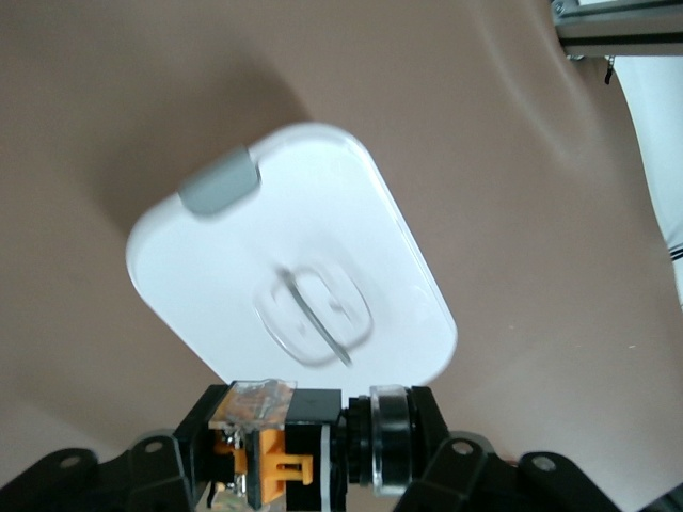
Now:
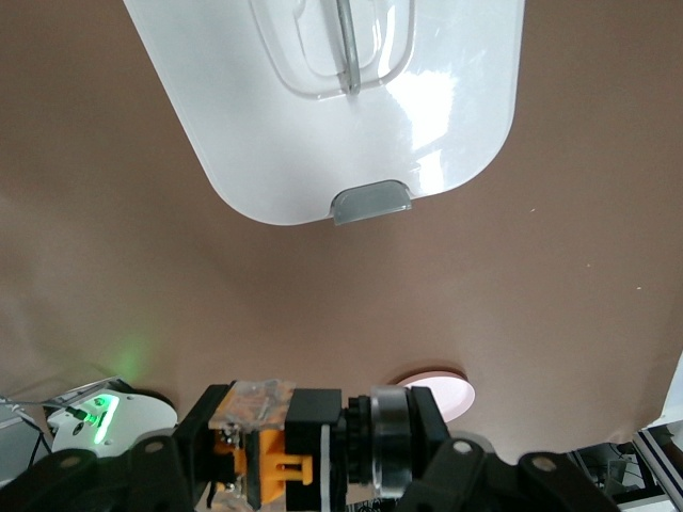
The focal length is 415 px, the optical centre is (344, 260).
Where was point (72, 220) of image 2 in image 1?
hidden
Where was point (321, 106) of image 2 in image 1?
[329, 363]
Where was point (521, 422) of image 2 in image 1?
hidden
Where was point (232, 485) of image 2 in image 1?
moved
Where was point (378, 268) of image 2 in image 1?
hidden
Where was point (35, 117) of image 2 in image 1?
[137, 391]
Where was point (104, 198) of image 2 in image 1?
hidden
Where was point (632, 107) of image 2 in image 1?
[550, 239]
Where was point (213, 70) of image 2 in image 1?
[260, 370]
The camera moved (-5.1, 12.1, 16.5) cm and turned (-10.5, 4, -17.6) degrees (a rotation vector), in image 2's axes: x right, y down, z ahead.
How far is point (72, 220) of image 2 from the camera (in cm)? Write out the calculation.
Match in image 1: hidden, so can't triangulate
Depth by eye ≈ 48.9 cm
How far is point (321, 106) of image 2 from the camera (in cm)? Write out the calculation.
Match in image 1: (329, 363)
Lens distortion: small
Without the rotation = (329, 363) rotated by (10.5, -4, 17.6) degrees = (283, 273)
Disparity in y = 273 - 106 = 167 px
Pixels from centre = 273 - 260 = 13 px
Depth = (focal length · move down - pixels from centre · move ahead) / disparity = (415 · 12.1 - 13 · 16.5) / 167 = (5021.5 - 214.5) / 167 = 4807 / 167 = 28.8 cm
